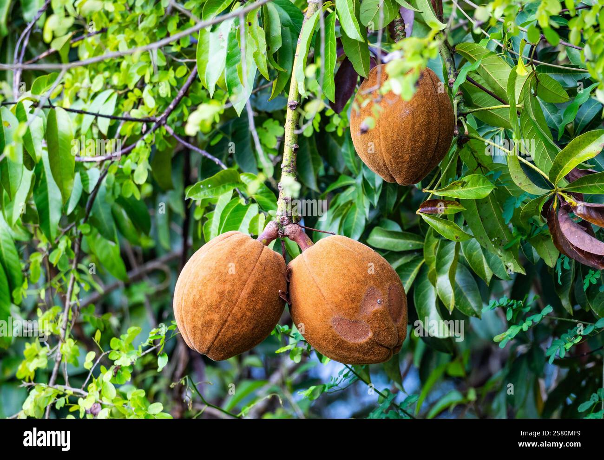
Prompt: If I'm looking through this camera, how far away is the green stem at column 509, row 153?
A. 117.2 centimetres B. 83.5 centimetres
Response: A. 117.2 centimetres

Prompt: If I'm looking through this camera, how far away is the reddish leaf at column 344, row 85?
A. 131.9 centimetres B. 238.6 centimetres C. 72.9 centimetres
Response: A. 131.9 centimetres

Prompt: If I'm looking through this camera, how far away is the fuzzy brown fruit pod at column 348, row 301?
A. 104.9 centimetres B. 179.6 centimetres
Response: A. 104.9 centimetres

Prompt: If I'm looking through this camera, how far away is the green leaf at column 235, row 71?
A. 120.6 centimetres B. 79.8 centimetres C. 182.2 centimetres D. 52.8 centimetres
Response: A. 120.6 centimetres

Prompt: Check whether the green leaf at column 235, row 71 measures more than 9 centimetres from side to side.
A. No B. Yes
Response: A. No

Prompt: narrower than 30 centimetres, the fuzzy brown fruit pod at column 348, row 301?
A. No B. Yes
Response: B. Yes

